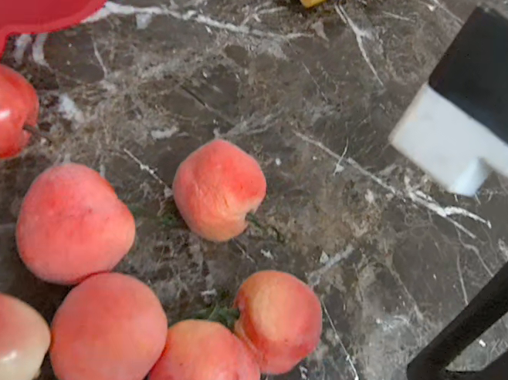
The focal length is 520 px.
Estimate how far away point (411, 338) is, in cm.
30.1
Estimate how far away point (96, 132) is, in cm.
24.7
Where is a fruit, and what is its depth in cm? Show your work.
Pixel: (108, 336)
Endpoints: (61, 305), (153, 366)
Size in pixels = sqrt((153 - 61)^2 + (366 - 305)^2) = 110 px
True size: about 3.8 cm
Depth = focal length * true size / size in pixels = 520 * 3.8 / 110 = 18.0 cm
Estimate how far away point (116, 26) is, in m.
0.280
